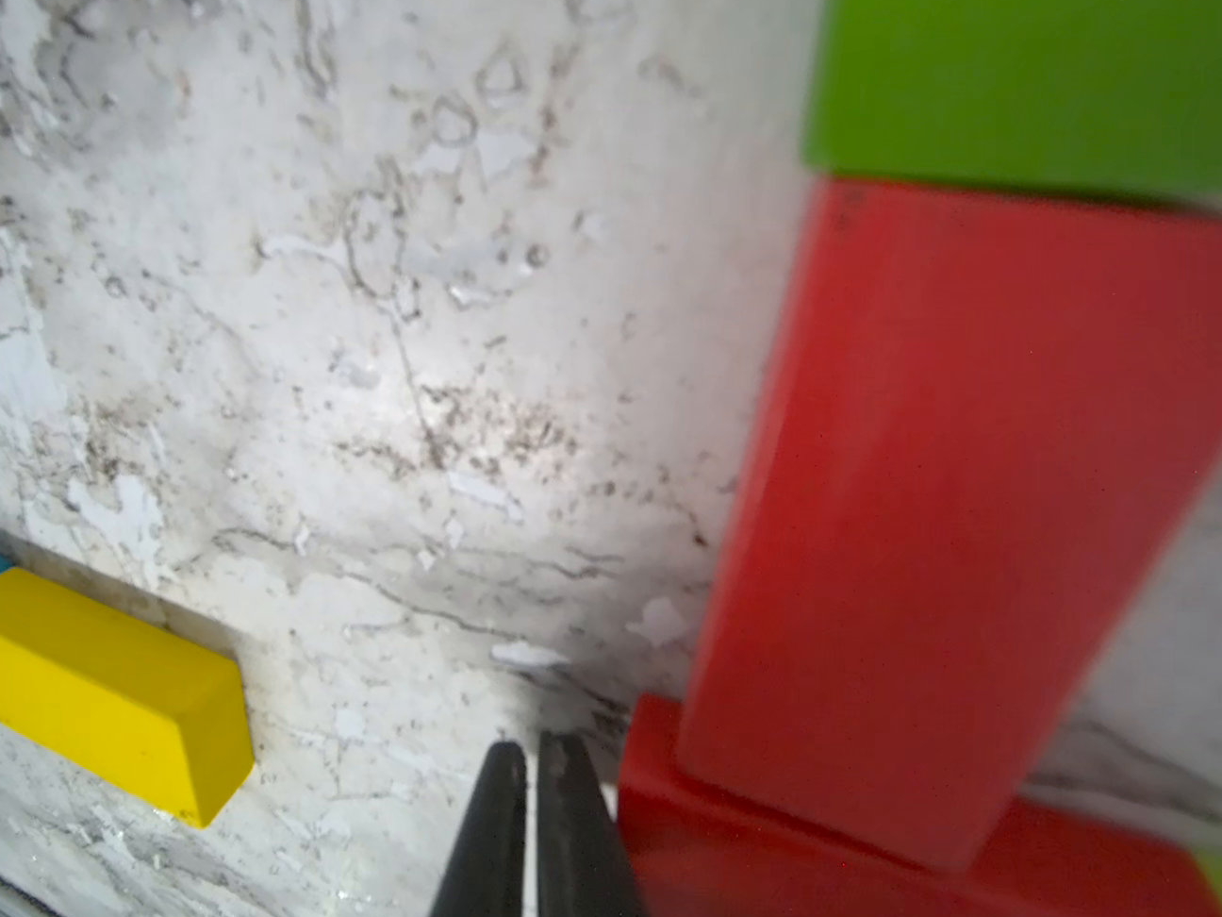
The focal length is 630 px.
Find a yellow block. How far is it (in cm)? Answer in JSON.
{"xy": [89, 680], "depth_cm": 11.6}
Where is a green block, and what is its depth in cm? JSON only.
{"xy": [1138, 25], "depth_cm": 3.7}
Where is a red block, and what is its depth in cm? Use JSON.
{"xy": [1025, 358], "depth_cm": 4.5}
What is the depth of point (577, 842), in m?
0.073
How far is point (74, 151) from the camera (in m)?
0.088
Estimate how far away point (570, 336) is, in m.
0.072
